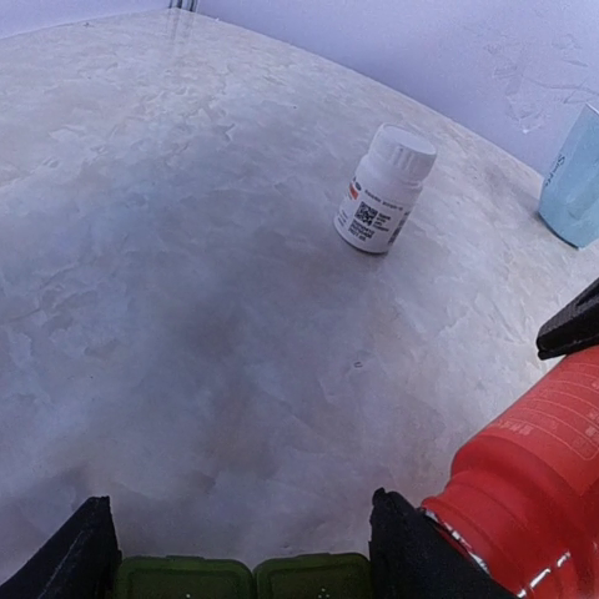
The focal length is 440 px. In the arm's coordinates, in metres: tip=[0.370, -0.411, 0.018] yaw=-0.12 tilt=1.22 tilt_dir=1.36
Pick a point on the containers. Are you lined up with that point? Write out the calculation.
Containers: at (243, 580)
Spot straight below the gripper: (226, 534)
Gap right in the image ≈ -0.002 m
Gap up in the image ≈ -0.016 m
Image right, in the arm's axes = (cos(yaw), sin(yaw)) = (cos(-0.12), sin(-0.12)) = (0.993, -0.120)
Image up, in the arm's axes = (-sin(yaw), cos(yaw)) = (0.120, 0.993)
Move = gap right × image right + gap up × image up = -0.002 × (0.993, -0.120) + (-0.016) × (0.120, 0.993) = (-0.004, -0.016) m
Goal = tip + move = (0.370, -0.411) + (-0.004, -0.016) = (0.366, -0.427) m
Length of the move = √((-0.004)² + (-0.016)²) = 0.016 m
Lined up (within 0.02 m)? 0.016 < 0.02, so yes
